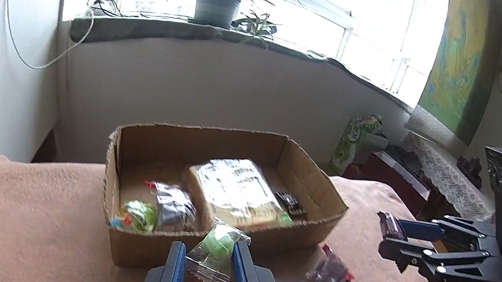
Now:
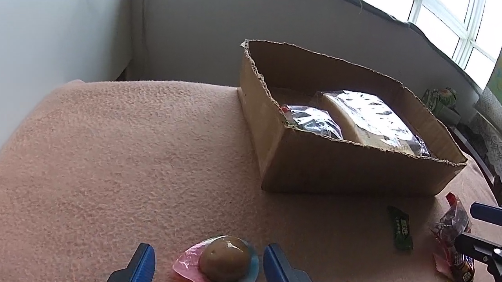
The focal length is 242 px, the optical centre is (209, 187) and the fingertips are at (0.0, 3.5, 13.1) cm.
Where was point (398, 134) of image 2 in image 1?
[252, 202]
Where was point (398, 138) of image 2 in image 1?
[249, 207]
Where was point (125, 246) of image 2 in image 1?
out of view
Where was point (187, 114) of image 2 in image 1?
[73, 198]
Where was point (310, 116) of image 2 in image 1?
[171, 196]
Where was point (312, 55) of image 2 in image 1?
[184, 130]
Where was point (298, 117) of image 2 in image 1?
[162, 197]
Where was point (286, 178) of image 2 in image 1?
[128, 259]
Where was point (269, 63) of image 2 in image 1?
[143, 144]
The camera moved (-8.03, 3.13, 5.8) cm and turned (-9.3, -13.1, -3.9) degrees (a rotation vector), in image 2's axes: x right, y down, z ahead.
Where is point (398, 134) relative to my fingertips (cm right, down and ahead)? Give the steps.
In image 1: (252, 202)
Lens distortion: too large to triangulate
Estimated depth ~ 17.6 cm
Right of the camera ~ 18.1 cm
Down from the camera ~ -5.1 cm
Offset = (right, down, depth) - fingertips = (18.1, -5.1, 17.6) - (0.0, 3.5, 13.1) = (18.1, -8.6, 4.5) cm
Between the fingers? no
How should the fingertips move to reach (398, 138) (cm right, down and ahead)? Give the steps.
In image 1: (249, 207)
Lens distortion: too large to triangulate
Estimated depth ~ 17.1 cm
Right of the camera ~ 17.6 cm
Down from the camera ~ -4.5 cm
Offset = (right, down, depth) - fingertips = (17.6, -4.5, 17.1) - (0.0, 3.5, 13.1) = (17.6, -8.0, 4.0) cm
Between the fingers? no
